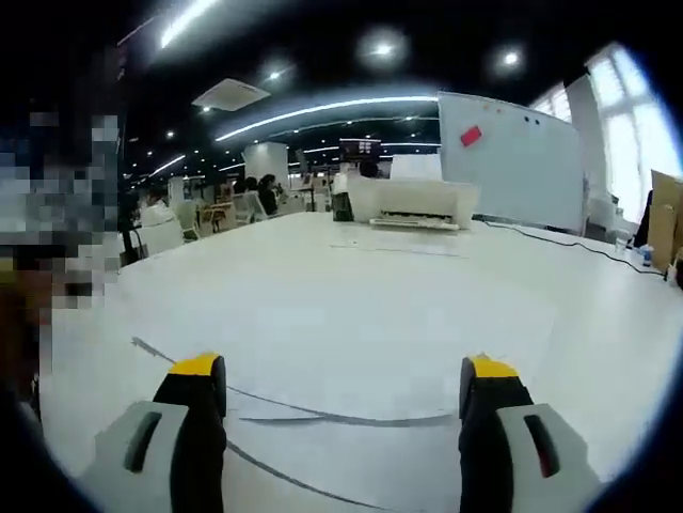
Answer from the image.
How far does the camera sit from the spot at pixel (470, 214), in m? Approx. 0.609 metres
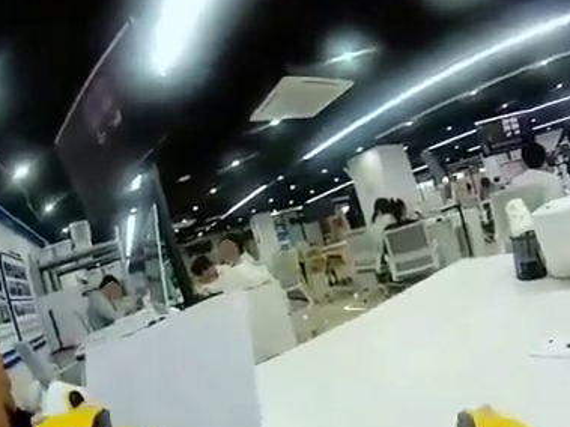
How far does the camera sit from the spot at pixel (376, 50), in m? Approx. 2.998 metres
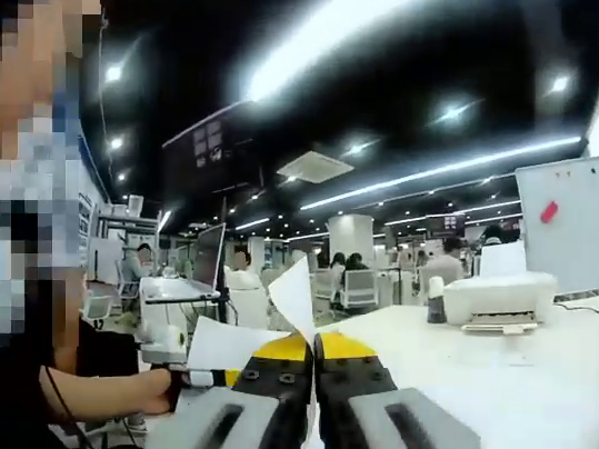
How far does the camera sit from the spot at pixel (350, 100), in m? Approx. 2.419 metres
